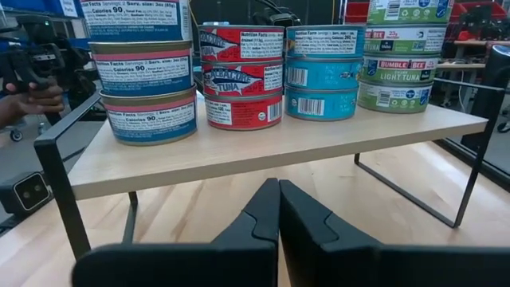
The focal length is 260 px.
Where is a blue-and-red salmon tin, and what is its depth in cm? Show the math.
Position in the image: (144, 68)
Opposite edges: (97, 69), (191, 68)
Span in the image = √((191 - 97)² + (69 - 68)²) = 94 px
Actual span ≈ 7.4 cm
Depth = focal length × actual span / span in the image = 260 × 7.4 / 94 = 20.5 cm
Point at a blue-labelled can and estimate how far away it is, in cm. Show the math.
Position in the image: (321, 41)
Opposite edges: (288, 41), (363, 41)
Span in the image = 363 - 288 = 75 px
Actual span ≈ 7.5 cm
Depth = focal length × actual span / span in the image = 260 × 7.5 / 75 = 26.0 cm
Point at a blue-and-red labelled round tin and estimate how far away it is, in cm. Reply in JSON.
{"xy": [133, 20], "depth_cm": 18.6}
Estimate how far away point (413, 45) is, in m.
0.269
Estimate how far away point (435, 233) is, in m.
0.321
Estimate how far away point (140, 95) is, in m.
0.207
